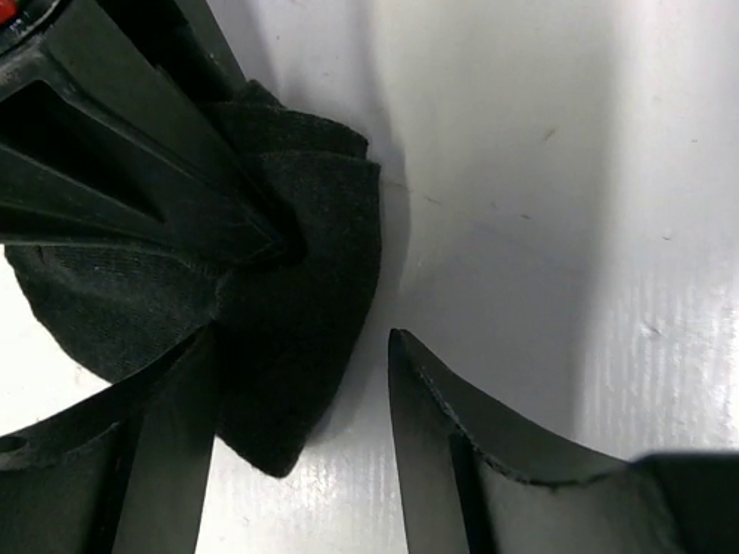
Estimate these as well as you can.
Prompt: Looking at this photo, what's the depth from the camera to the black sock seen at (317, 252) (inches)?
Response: 5.6 in.

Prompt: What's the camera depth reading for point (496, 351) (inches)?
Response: 5.8 in.

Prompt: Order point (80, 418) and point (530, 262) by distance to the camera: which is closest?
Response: Point (80, 418).

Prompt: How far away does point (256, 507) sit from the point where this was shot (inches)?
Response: 7.0 in.

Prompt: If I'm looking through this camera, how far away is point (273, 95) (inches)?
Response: 6.5 in.

